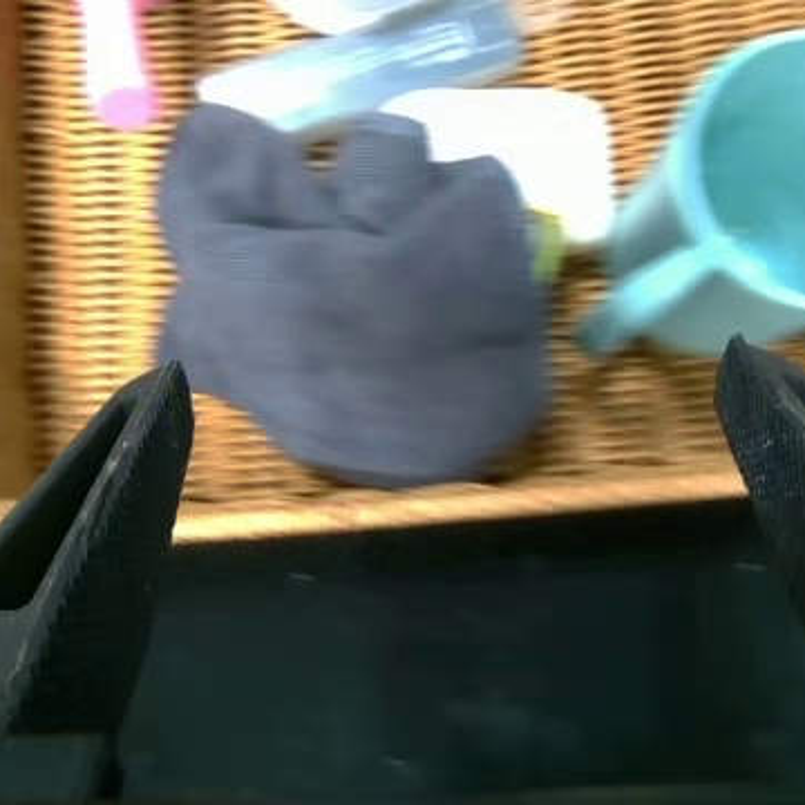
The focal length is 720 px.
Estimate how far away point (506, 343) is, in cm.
20.8
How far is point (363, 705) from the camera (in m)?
0.268
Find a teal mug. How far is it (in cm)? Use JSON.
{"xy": [799, 220], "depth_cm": 25.7}
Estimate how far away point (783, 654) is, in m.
0.274
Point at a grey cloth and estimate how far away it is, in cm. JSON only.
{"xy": [356, 311], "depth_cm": 20.8}
